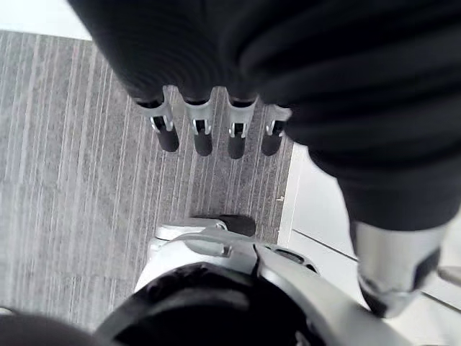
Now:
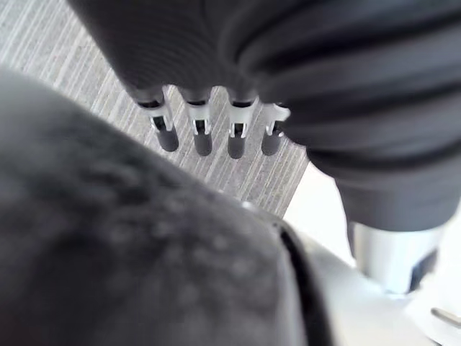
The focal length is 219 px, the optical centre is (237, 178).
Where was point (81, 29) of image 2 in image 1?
[33, 75]
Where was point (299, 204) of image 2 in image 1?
[294, 176]
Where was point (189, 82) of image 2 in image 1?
on the gripper
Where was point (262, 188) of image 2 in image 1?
[252, 172]
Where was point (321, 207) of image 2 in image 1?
[312, 172]
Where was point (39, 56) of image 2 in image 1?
[6, 113]
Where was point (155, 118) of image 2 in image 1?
on the gripper
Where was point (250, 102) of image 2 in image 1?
on the gripper
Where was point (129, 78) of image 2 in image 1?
on the gripper
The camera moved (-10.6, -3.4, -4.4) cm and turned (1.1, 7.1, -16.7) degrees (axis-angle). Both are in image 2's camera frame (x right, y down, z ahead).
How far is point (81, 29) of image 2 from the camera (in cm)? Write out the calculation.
In image 1: (33, 75)
Lens distortion: small
Corrected for the turn = (33, 75) rotated by (-1.1, -7.1, 16.7) degrees = (24, 3)
Parallax in x = 24 − 81 = -57 px
Pixels from centre = 24 − 237 = -213 px
Depth = (focal length × move right − pixels from centre × move ahead) / parallax = (219 × (-10.6) − (-213) × (-4.4)) / (-57) = (-2321.4 − 937.2) / (-57) = -3258.6 / (-57) = 57.2 cm
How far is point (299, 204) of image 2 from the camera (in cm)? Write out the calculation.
In image 1: (294, 176)
Lens distortion: small
Corrected for the turn = (294, 176) rotated by (-1.1, -7.1, 16.7) degrees = (264, 192)
Parallax in x = 264 − 299 = -35 px
Pixels from centre = 264 − 237 = 27 px
Depth = (focal length × move right − pixels from centre × move ahead) / parallax = (219 × (-10.6) − 27 × (-4.4)) / (-35) = (-2321.4 − (-118.8)) / (-35) = -2202.6 / (-35) = 62.9 cm
